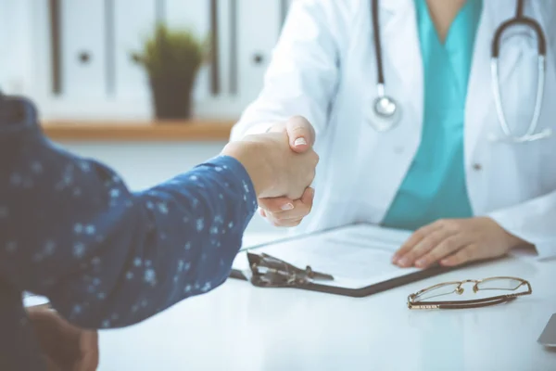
The eyeglasses length in meters?
0.13
How far away does the black clipboard clip sit from the point where this was shot in meters?
1.23
